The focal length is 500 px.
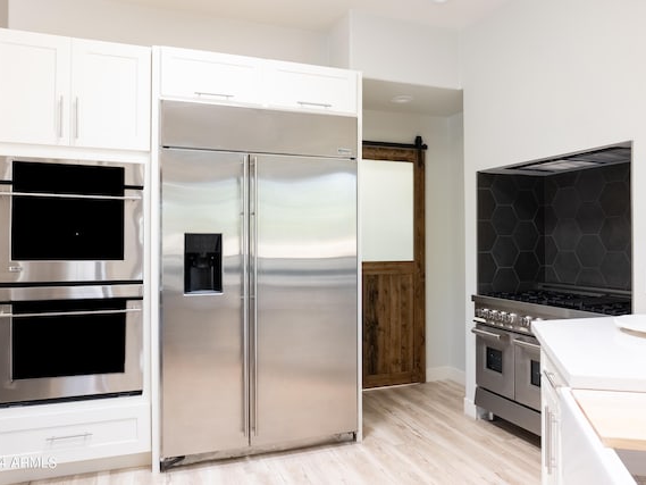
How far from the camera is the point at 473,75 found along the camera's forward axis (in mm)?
3597

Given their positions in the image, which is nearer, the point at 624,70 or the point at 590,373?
the point at 590,373

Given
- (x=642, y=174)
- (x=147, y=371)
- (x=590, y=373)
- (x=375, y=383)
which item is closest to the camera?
(x=590, y=373)

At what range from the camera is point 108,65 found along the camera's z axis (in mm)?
2762

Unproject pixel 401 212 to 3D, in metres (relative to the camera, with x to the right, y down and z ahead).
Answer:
(0.71, -0.27, 4.51)

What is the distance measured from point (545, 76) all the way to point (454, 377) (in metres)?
2.80

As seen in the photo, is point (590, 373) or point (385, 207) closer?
point (590, 373)

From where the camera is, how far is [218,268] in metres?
2.93

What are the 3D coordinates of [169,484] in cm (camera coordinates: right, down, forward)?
(-80, 126, 266)

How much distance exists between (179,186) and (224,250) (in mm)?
429

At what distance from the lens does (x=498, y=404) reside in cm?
331

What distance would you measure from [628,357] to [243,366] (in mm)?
2048

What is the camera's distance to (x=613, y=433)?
38.9 inches

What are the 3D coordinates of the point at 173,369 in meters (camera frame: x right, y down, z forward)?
(-0.83, 0.70, 2.82)

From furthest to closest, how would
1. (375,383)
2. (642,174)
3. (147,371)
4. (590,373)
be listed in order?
(375,383), (147,371), (642,174), (590,373)

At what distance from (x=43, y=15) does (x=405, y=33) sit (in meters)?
2.35

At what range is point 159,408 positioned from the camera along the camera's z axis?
2802 mm

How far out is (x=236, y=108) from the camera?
2.92 m

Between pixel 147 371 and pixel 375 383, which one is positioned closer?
pixel 147 371

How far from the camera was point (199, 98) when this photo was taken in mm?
2884

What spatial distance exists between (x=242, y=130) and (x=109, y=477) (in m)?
2.04

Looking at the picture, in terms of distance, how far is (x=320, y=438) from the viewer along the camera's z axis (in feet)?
10.6

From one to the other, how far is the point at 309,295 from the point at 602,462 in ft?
8.04
